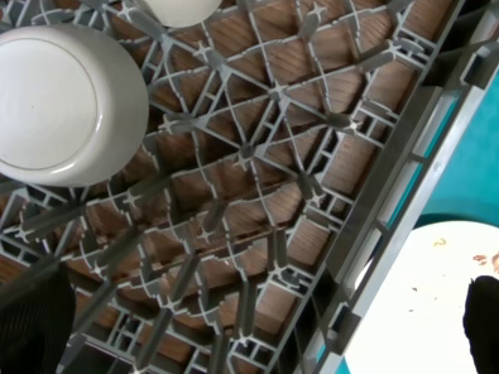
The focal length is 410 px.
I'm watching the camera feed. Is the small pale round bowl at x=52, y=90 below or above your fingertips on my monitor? above
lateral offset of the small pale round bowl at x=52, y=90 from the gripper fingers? 13.3 centimeters to the left
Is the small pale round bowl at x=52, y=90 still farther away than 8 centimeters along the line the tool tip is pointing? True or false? true
